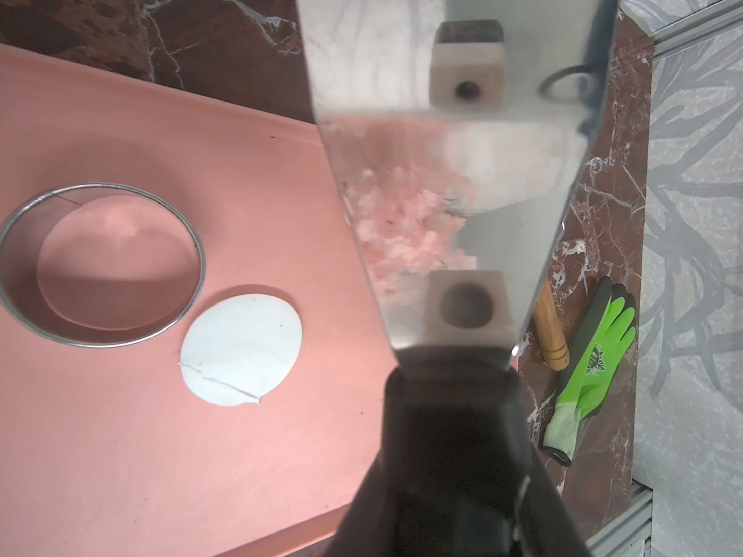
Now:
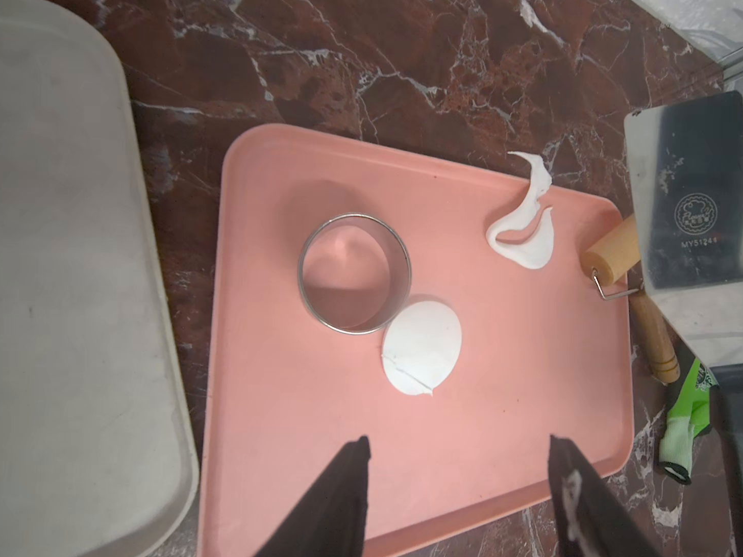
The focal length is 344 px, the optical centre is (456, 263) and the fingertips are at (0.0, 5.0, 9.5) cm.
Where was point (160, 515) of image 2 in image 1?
out of view
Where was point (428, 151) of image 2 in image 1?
[263, 102]
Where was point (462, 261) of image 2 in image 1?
[309, 244]
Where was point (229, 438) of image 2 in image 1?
out of view
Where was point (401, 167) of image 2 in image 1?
[216, 120]
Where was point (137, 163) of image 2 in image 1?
out of view
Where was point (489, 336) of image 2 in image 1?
[344, 331]
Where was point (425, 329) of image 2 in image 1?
[247, 329]
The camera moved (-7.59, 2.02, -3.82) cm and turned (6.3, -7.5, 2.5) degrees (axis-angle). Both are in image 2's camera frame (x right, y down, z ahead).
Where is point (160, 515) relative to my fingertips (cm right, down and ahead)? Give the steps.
Same point in image 1: out of view, so can't triangulate
Estimated depth ≈ 18.3 cm
Right of the camera ≈ -15.9 cm
Down from the camera ≈ 12.6 cm
From the fingertips = (right, down, depth) - fingertips = (-15.9, 12.6, 18.3) - (0.0, 5.0, 9.5) = (-15.9, 7.6, 8.8) cm
Between the fingers? no
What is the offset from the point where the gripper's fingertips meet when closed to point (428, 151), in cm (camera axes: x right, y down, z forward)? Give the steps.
Same point in image 1: (263, 102)
Lens distortion: small
With the camera's turn undone = (263, 102) rotated by (-6.3, 7.5, -2.5) degrees = (320, 161)
Parallax in x = 320 - 428 = -108 px
Pixels from centre = 320 - 456 = -136 px
Depth = (focal length · move right - pixels from centre · move ahead) / parallax = (344 · (-7.59) - (-136) · (-3.82)) / (-108) = (-2610.96 - 519.52) / (-108) = -3130.48 / (-108) = 29.0 cm
Right of the camera ≈ -2.4 cm
Down from the camera ≈ -8.9 cm
From the fingertips = (right, down, depth) - fingertips = (-2.4, -8.9, 29.0) - (0.0, 5.0, 9.5) = (-2.4, -13.9, 19.5) cm
Between the fingers? no
